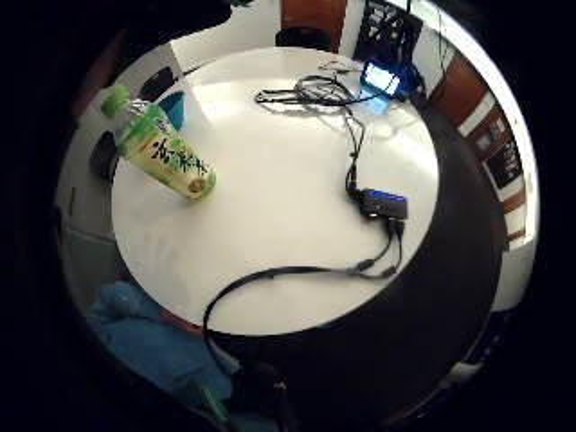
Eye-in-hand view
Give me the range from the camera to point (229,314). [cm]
Close to 14.7 centimeters.
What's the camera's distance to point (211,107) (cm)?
Somewhere near 27.0 centimeters.
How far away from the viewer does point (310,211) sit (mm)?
Depth: 191 millimeters.
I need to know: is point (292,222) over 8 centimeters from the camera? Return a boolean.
true
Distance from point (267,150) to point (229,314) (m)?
Just about 0.263 meters.
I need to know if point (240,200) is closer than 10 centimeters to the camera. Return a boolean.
false
